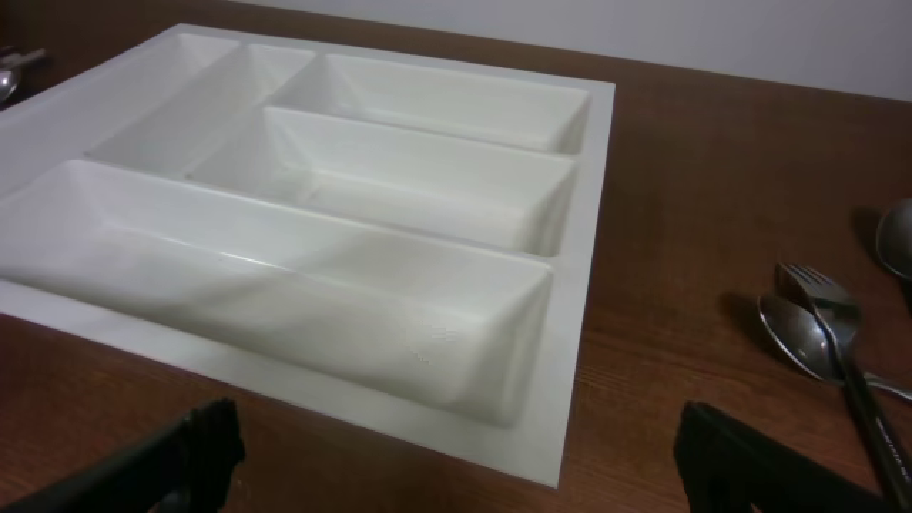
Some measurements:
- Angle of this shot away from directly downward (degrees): 44 deg
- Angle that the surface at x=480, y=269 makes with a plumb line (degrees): 9 deg
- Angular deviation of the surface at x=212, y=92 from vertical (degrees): 15 deg
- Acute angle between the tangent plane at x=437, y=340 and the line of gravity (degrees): 89 deg
